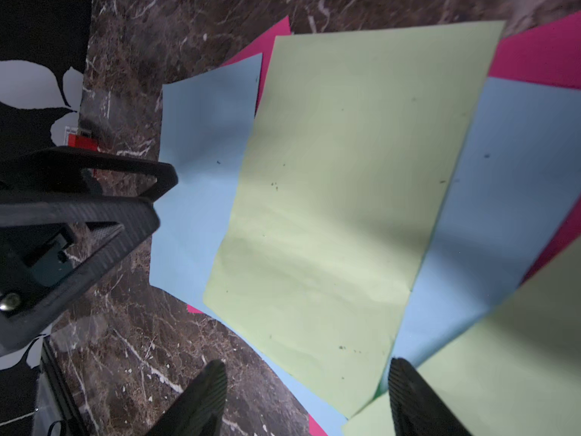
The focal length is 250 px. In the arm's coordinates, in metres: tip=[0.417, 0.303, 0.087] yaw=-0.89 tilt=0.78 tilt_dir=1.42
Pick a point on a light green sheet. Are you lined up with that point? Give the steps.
Light green sheet: at (559, 370)
Where the gripper would land if it went straight down: (369, 324)
Gap right in the image ≈ 0.082 m
Gap up in the image ≈ -0.005 m
Image right, in the arm's axes = (cos(yaw), sin(yaw)) = (cos(-0.89), sin(-0.89)) = (0.629, -0.777)
Image up, in the arm's axes = (-sin(yaw), cos(yaw)) = (0.777, 0.629)
Move = gap right * image right + gap up * image up = 0.082 * (0.629, -0.777) + (-0.005) * (0.777, 0.629) = (0.048, -0.067) m
Target = tip + move = (0.417, 0.303) + (0.048, -0.067) = (0.465, 0.236) m
Length of the move = sqrt(0.048^2 + (-0.067)^2) = 0.082 m
Lined up (within 0.02 m)? 0.082 >= 0.02, so no
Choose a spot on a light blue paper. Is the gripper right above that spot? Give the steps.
Light blue paper: at (544, 134)
Where the gripper would land if it went straight down: (369, 324)
Gap right in the image ≈ 0.082 m
Gap up in the image ≈ 0.088 m
Image right, in the arm's axes = (cos(yaw), sin(yaw)) = (cos(-0.89), sin(-0.89)) = (0.629, -0.777)
Image up, in the arm's axes = (-sin(yaw), cos(yaw)) = (0.777, 0.629)
Move = gap right * image right + gap up * image up = 0.082 * (0.629, -0.777) + 0.088 * (0.777, 0.629) = (0.120, -0.008) m
Target = tip + move = (0.417, 0.303) + (0.120, -0.008) = (0.537, 0.295) m
Length of the move = sqrt(0.120^2 + (-0.008)^2) = 0.120 m
Lined up (within 0.02 m)? 0.120 >= 0.02, so no
